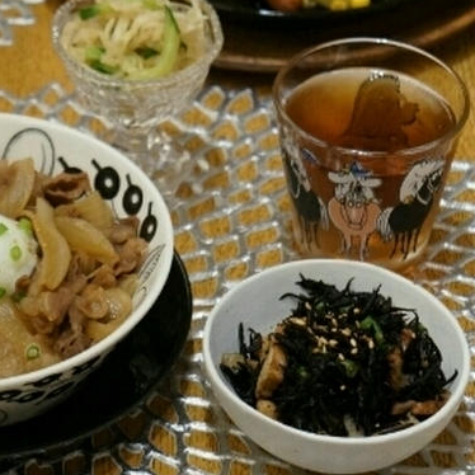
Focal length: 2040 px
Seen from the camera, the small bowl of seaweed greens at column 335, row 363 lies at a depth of 81.6 centimeters.
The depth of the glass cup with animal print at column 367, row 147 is 91.9 centimeters.
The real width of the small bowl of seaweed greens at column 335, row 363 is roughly 10.7 centimeters.
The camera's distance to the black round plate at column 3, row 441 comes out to 82.3 centimeters.
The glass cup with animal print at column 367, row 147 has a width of 7.8 centimeters.
